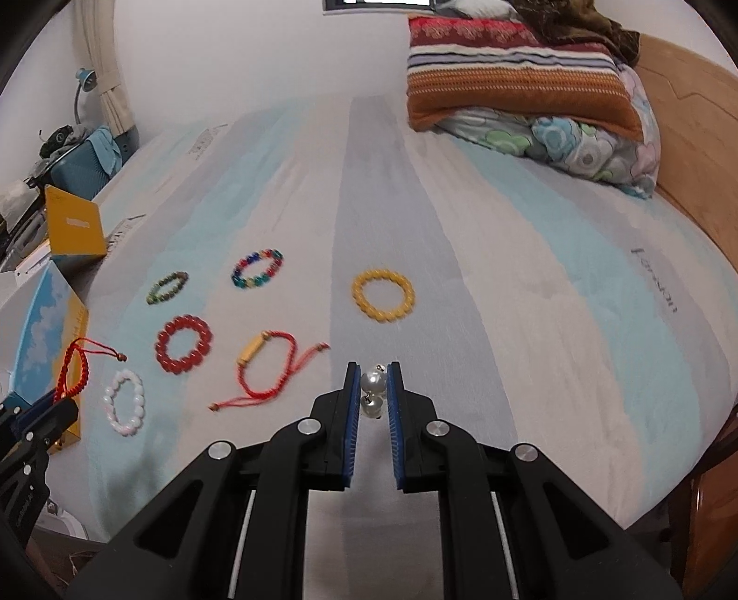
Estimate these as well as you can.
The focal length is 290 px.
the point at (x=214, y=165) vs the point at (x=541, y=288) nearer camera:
The point at (x=541, y=288).
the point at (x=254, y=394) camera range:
223mm.
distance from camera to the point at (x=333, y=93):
927mm.
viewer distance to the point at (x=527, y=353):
245mm.
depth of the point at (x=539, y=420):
201mm.
